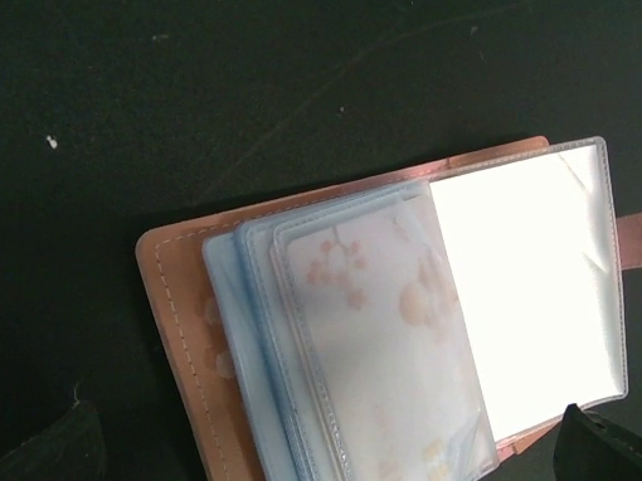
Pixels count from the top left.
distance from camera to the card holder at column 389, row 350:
13.2 centimetres.
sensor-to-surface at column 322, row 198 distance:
13.9 centimetres.
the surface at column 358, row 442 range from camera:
12.3 centimetres.
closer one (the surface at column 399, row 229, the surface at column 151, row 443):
The surface at column 151, row 443.
